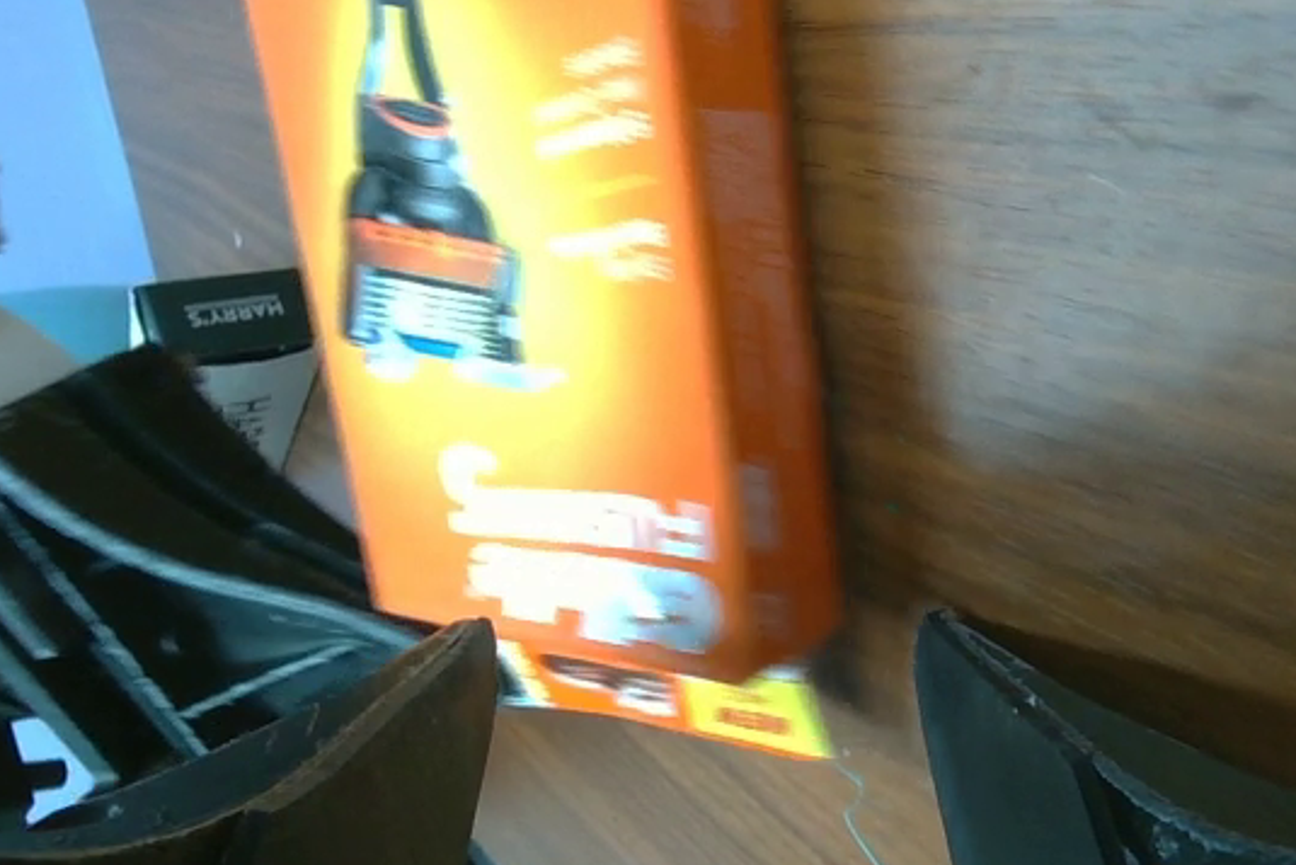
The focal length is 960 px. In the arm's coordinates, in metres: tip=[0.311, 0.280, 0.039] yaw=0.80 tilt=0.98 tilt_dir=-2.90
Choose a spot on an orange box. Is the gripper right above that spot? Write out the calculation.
Orange box: at (531, 119)
Where the gripper would land: (705, 638)
Offset right in the image ≈ -0.031 m
Offset up in the image ≈ 0.074 m
Image right, in the arm's axes = (cos(yaw), sin(yaw)) = (cos(0.80), sin(0.80)) = (0.697, 0.717)
Image up, in the arm's axes = (-sin(yaw), cos(yaw)) = (-0.717, 0.697)
Move = offset right · image right + offset up · image up = -0.031 · (0.697, 0.717) + 0.074 · (-0.717, 0.697) = (-0.075, 0.029) m
Target = tip + move = (0.311, 0.280) + (-0.075, 0.029) = (0.236, 0.309) m
Distance to move = √((-0.075)² + 0.029²) = 0.080 m
Lined up (within 0.02 m)? 0.080 ≥ 0.02, so no
